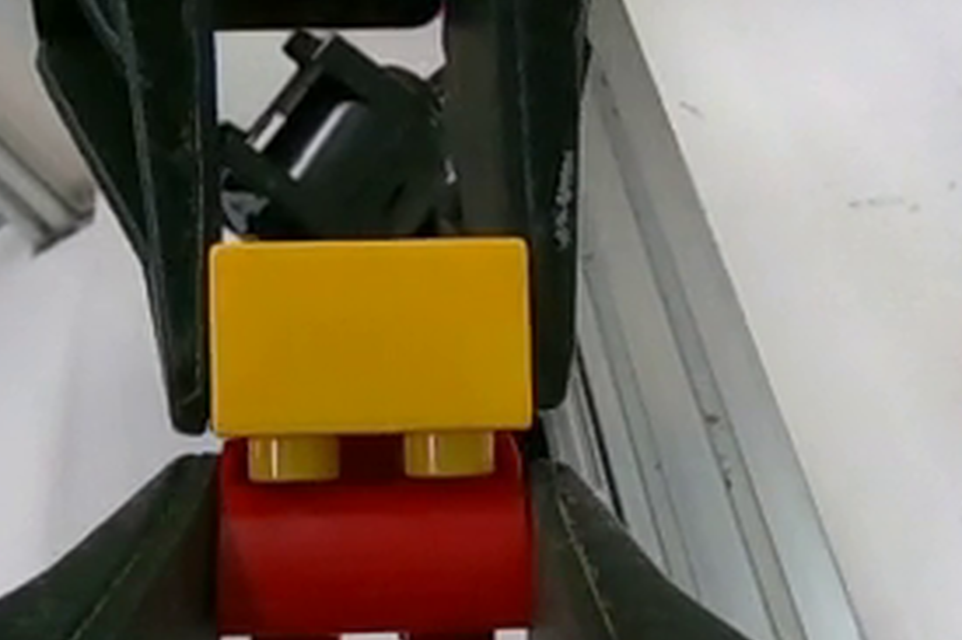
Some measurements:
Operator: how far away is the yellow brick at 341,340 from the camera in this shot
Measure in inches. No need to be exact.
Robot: 5
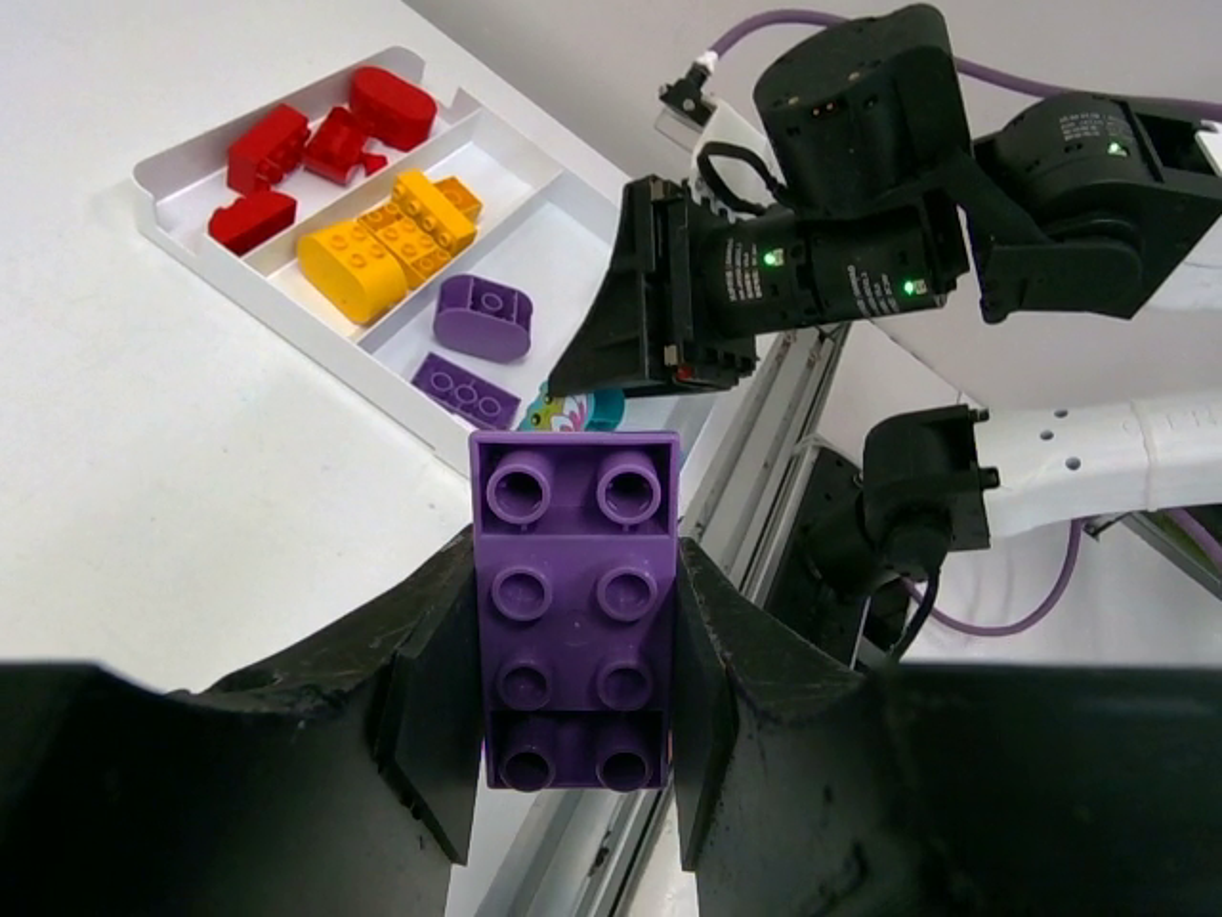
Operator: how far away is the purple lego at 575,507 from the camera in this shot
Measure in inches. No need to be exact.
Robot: 5
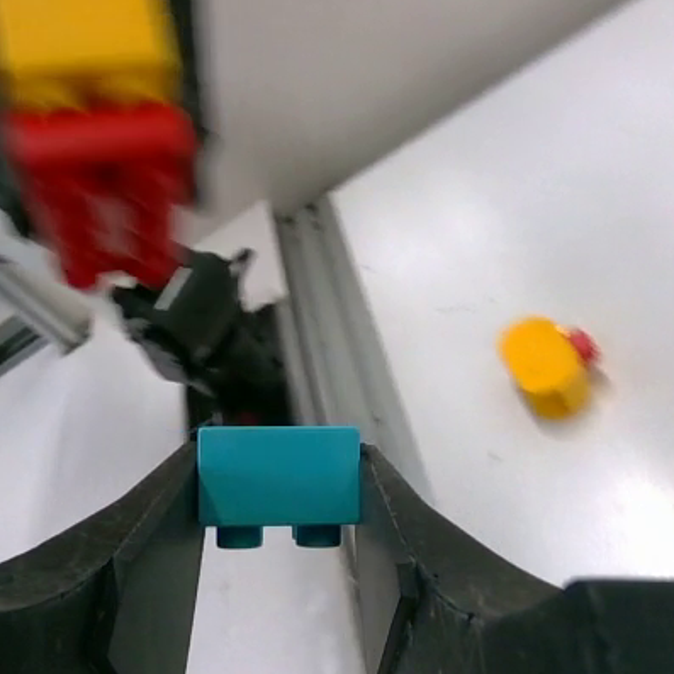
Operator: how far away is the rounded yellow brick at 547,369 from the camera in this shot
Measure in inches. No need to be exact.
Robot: 16
